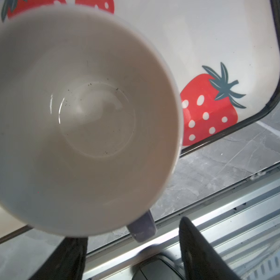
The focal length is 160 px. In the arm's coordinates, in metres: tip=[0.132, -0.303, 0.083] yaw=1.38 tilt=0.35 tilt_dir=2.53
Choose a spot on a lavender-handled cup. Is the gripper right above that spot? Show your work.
Lavender-handled cup: at (71, 121)
Going straight down, the gripper lands at: (133, 227)
Error right in the image: about -0.044 m
Error up in the image: about 0.057 m
Image right, in the arm's axes = (cos(yaw), sin(yaw)) = (cos(1.38), sin(1.38)) = (0.190, 0.982)
Image up, in the arm's axes = (-sin(yaw), cos(yaw)) = (-0.982, 0.190)
Move = error right * image right + error up * image up = -0.044 * (0.190, 0.982) + 0.057 * (-0.982, 0.190) = (-0.064, -0.032) m
New position = tip + move = (0.132, -0.303) + (-0.064, -0.032) = (0.068, -0.335) m
Length of the move = sqrt((-0.064)^2 + (-0.032)^2) = 0.072 m
Lined up (within 0.02 m)? 0.072 >= 0.02, so no
